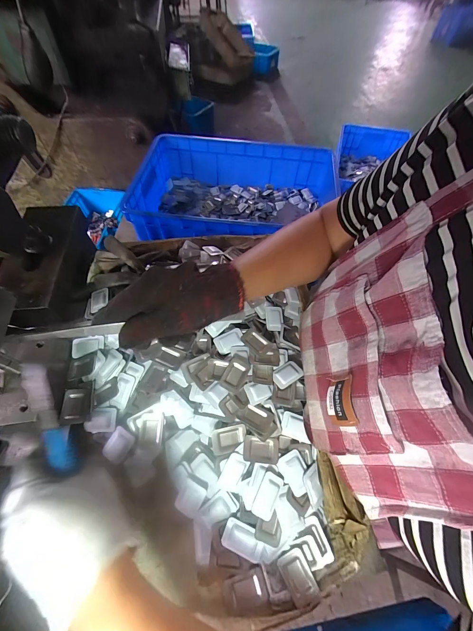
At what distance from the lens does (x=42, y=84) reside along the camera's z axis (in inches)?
39.77

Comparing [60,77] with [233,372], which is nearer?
[233,372]

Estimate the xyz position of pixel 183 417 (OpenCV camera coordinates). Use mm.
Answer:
(-64, 123, 320)

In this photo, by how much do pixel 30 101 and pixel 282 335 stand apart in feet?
4.761

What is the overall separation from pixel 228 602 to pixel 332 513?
128mm

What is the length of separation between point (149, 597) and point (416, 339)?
0.879 feet

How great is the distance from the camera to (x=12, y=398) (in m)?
0.279

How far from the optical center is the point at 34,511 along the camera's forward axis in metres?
0.192

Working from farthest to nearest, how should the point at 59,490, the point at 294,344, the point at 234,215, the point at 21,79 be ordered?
the point at 21,79
the point at 234,215
the point at 294,344
the point at 59,490

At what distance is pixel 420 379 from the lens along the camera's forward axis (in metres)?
0.181

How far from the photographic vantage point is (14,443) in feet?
0.974

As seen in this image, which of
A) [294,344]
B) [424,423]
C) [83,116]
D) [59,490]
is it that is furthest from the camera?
[83,116]

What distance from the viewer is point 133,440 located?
30.5 cm

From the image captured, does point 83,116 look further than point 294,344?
Yes

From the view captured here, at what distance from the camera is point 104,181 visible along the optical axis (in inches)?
56.33

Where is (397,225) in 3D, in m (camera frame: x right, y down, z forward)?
(0.142, -0.079, 0.233)

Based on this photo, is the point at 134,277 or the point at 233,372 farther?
the point at 134,277

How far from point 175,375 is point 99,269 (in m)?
0.210

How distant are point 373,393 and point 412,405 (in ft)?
0.095

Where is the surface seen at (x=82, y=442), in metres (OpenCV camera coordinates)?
(-0.177, 0.146, 0.305)

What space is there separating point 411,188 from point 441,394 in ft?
0.548

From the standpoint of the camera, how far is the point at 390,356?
0.704 feet

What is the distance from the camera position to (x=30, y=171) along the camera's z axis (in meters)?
1.293
